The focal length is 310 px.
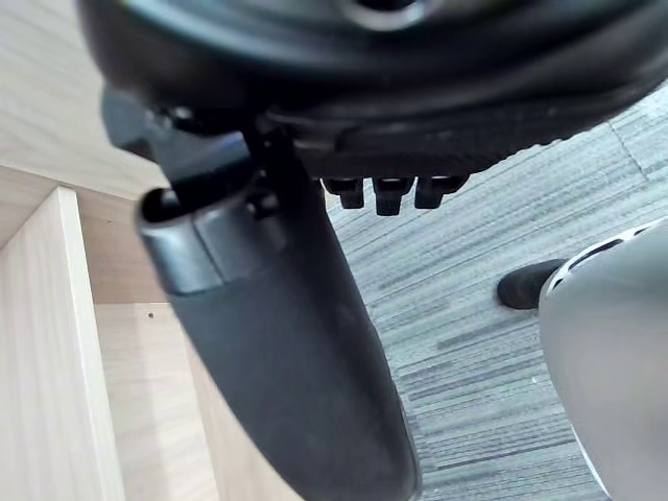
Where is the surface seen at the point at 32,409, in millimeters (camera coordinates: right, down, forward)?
(-325, 165, 324)

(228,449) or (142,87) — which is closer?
(142,87)

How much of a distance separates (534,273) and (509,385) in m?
0.195

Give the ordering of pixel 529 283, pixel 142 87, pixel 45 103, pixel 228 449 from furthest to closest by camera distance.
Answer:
pixel 228 449, pixel 529 283, pixel 45 103, pixel 142 87

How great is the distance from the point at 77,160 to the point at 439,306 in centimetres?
56.7

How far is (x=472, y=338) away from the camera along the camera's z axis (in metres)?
0.568

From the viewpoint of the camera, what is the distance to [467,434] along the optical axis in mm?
557

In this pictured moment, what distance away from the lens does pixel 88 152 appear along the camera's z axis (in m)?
0.314

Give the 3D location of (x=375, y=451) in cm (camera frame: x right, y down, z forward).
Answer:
(0.8, 4.4, 7.1)

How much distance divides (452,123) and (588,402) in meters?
0.137

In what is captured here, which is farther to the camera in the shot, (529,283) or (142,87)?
(529,283)

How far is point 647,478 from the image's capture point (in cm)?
10.7

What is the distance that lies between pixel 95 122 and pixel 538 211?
2.037 feet

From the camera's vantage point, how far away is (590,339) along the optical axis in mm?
127

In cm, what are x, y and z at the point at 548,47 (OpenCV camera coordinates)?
(2.7, -2.7, 4.2)

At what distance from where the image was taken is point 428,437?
0.585 meters

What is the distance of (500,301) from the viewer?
0.554 m

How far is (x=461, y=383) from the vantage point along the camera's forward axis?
56.9 cm

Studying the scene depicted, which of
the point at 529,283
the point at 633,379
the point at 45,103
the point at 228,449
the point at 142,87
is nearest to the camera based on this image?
the point at 142,87

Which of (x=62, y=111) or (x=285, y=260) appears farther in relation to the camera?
(x=62, y=111)

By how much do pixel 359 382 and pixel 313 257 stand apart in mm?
29

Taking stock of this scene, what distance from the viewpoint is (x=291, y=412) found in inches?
2.43

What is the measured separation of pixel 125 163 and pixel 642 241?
0.430 metres
